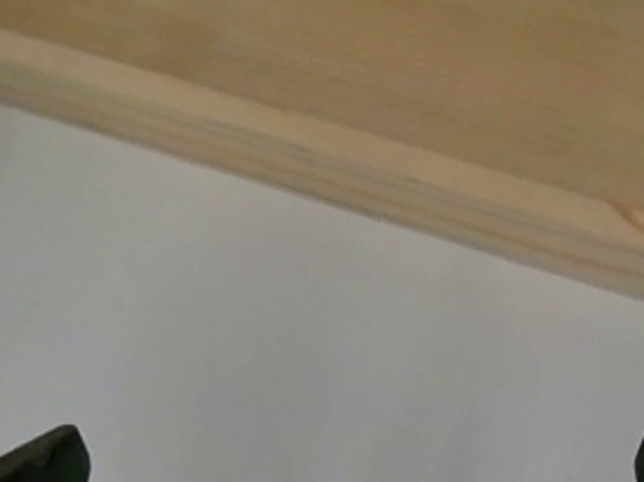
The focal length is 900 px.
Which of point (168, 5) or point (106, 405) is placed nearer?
point (106, 405)

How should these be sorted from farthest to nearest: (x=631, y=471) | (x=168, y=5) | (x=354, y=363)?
(x=168, y=5) → (x=354, y=363) → (x=631, y=471)

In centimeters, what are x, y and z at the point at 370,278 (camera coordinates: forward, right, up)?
(42.6, 2.3, -1.8)

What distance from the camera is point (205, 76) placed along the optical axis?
483 millimetres

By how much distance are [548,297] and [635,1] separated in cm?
16.9

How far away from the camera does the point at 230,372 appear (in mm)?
416

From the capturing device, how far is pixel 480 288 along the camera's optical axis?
1.365 feet

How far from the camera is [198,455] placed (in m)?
0.40

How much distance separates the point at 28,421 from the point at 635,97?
331 mm

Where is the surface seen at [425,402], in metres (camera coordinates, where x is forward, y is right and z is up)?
(0.397, 0.046, -0.073)

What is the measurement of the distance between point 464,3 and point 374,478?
25.1 centimetres

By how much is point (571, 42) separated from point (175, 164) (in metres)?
0.21

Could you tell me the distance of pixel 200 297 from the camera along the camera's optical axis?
0.43 metres

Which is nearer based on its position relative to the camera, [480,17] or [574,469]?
[574,469]

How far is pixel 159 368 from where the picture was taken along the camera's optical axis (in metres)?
0.42

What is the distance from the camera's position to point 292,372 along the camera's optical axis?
0.41 metres

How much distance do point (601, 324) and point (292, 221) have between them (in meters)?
0.15

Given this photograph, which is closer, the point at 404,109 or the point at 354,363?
the point at 354,363

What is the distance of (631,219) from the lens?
1.197ft

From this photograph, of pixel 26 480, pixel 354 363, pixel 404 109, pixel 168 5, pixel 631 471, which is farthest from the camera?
pixel 168 5

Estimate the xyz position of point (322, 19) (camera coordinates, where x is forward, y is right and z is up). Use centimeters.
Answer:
(48.8, 0.1, 11.6)

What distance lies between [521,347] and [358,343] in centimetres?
7.4

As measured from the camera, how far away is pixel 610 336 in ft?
1.30
